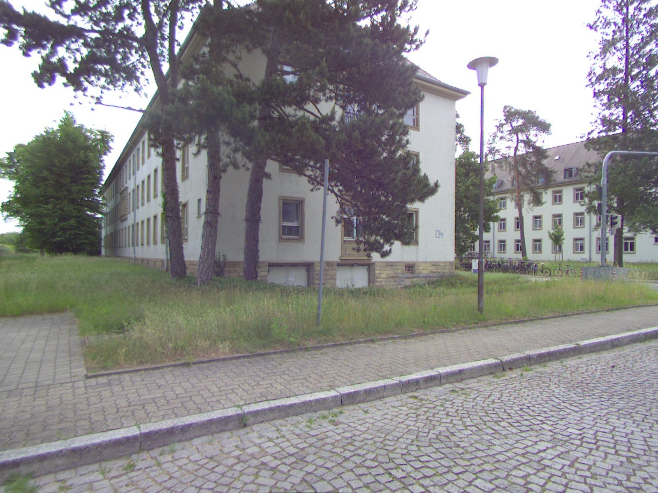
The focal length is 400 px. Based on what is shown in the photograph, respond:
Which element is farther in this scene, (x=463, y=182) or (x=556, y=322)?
(x=463, y=182)

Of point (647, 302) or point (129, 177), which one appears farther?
point (129, 177)

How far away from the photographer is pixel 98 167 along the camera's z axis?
4716 cm

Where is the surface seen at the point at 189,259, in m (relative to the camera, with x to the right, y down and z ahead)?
(-7.51, 0.69, 21.48)

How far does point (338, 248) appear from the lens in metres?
22.6

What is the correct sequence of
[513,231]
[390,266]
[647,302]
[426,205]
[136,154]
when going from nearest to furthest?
[647,302] < [390,266] < [426,205] < [136,154] < [513,231]

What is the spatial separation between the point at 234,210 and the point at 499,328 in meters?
14.2

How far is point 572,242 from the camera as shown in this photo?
60.2 metres

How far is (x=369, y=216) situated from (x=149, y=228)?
74.8 ft

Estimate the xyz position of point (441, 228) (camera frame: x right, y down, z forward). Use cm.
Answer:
(741, -112, 2732)

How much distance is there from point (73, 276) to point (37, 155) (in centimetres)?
3622

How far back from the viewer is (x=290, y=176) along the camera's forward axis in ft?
68.8

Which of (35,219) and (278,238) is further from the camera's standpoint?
(35,219)

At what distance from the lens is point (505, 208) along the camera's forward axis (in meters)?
68.7

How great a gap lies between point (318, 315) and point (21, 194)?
49974mm

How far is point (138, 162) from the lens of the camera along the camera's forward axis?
120 feet

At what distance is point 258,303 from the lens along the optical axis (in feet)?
23.4

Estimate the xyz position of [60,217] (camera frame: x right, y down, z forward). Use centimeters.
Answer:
(-2846, -292, 4166)

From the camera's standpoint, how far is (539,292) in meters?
12.1

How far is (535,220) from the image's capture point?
64678 millimetres

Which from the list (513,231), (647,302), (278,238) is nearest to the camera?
(647,302)

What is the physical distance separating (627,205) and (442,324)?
31489 mm

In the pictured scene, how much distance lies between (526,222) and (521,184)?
414 inches
